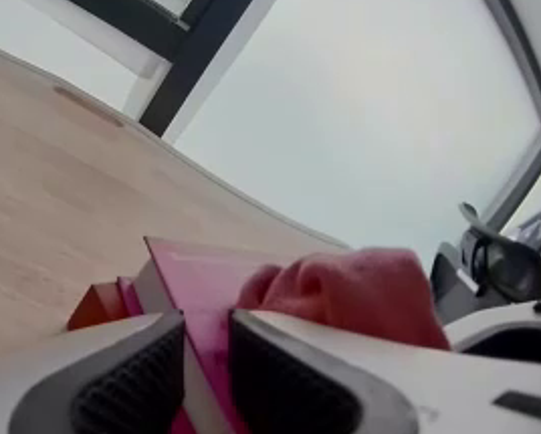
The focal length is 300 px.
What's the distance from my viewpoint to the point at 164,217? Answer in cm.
29.0 cm
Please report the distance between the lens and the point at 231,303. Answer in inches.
5.5 in
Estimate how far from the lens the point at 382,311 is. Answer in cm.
9.4 cm
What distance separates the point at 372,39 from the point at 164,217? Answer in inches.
35.5 in
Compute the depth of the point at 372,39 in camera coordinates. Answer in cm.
85.7 cm
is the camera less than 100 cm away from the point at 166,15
yes
